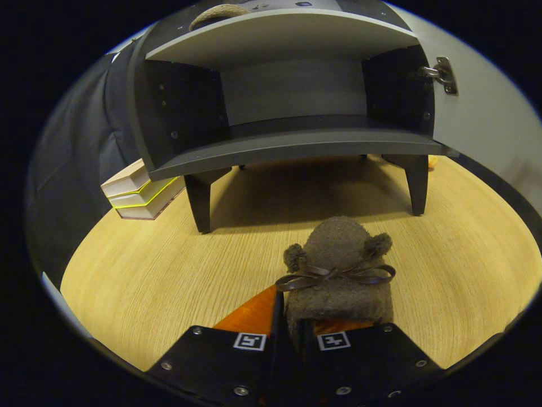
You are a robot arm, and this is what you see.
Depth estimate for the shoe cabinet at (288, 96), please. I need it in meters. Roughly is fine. Roughly 0.34 m
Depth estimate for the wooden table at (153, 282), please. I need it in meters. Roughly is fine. Roughly 0.18 m
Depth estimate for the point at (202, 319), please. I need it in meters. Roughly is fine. Roughly 0.14 m
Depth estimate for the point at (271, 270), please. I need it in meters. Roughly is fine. Roughly 0.18 m
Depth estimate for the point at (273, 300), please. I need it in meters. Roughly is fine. Roughly 0.11 m
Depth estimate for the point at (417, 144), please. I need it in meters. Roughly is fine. Roughly 0.14 m
